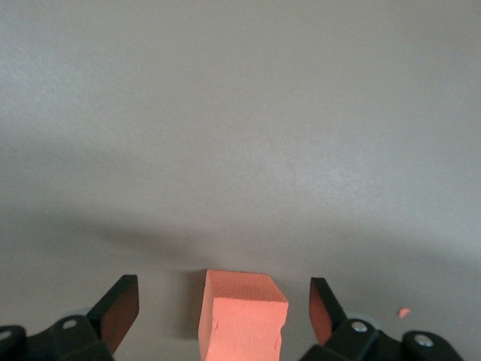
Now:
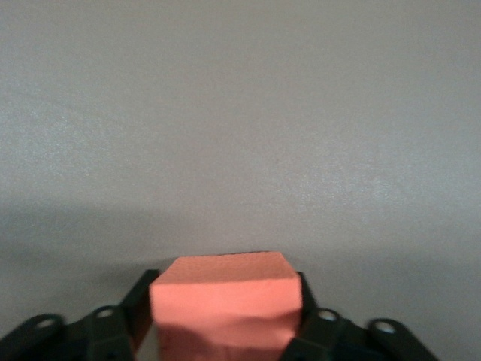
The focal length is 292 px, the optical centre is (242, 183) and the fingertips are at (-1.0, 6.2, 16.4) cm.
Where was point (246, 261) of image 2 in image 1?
[252, 281]
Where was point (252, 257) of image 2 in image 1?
[255, 278]
